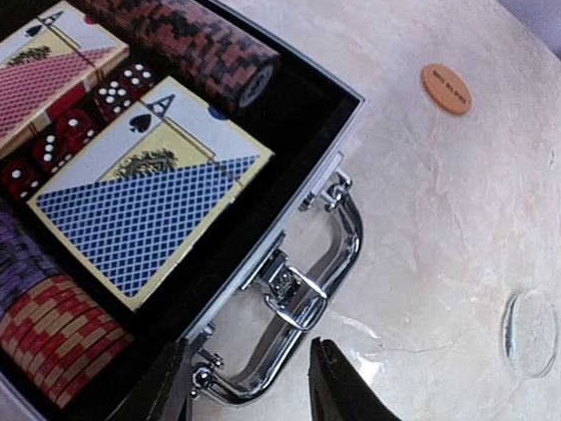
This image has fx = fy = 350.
up/down in my cam frame to face the blue deck located at (149, 194)
=> up
What move in the plane perpendicular to the gripper's axis makes the tool tip face the red deck located at (33, 86) head-on?
=> left: 10.6 centimetres, up: 6.3 centimetres
whats the distance to the chrome handle from the gripper fingers
=> 5.7 centimetres
Before approaching the orange button, how far must I move horizontally and vertically to be lined up?
=> right: 15.5 centimetres, up: 4.7 centimetres
Is the blue deck located at (149, 194) to the gripper's left or to its right?
=> left
